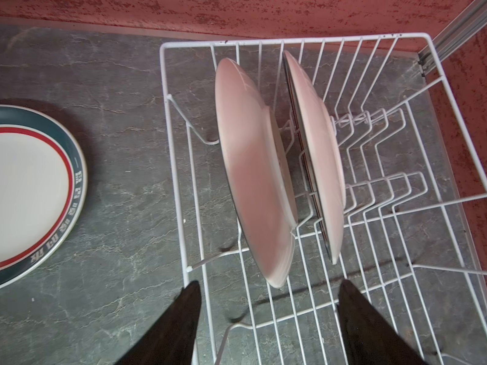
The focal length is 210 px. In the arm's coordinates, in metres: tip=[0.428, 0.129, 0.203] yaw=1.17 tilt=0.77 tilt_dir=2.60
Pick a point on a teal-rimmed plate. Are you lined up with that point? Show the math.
Teal-rimmed plate: at (32, 164)
Spot straight below the gripper: (245, 261)
Error right in the picture ≈ -0.266 m
Error up in the picture ≈ 0.109 m
Picture right, in the arm's axes = (cos(yaw), sin(yaw)) = (cos(1.17), sin(1.17)) = (0.390, 0.921)
Picture up, in the arm's axes = (-sin(yaw), cos(yaw)) = (-0.921, 0.390)
Move = error right · picture right + error up · picture up = -0.266 · (0.390, 0.921) + 0.109 · (-0.921, 0.390) = (-0.204, -0.202) m
New position = tip + move = (0.428, 0.129) + (-0.204, -0.202) = (0.224, -0.073) m
Distance to move = √((-0.204)² + (-0.202)²) = 0.287 m
Lined up (within 0.02 m)? 0.287 ≥ 0.02, so no
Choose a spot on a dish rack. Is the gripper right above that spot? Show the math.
Dish rack: at (373, 228)
Spot straight below the gripper: (245, 261)
Error right in the picture ≈ 0.192 m
Error up in the picture ≈ 0.041 m
Picture right, in the arm's axes = (cos(yaw), sin(yaw)) = (cos(1.17), sin(1.17)) = (0.390, 0.921)
Picture up, in the arm's axes = (-sin(yaw), cos(yaw)) = (-0.921, 0.390)
Move = error right · picture right + error up · picture up = 0.192 · (0.390, 0.921) + 0.041 · (-0.921, 0.390) = (0.037, 0.193) m
New position = tip + move = (0.428, 0.129) + (0.037, 0.193) = (0.465, 0.322) m
Distance to move = √(0.037² + 0.193²) = 0.197 m
Lined up (within 0.02 m)? 0.197 ≥ 0.02, so no
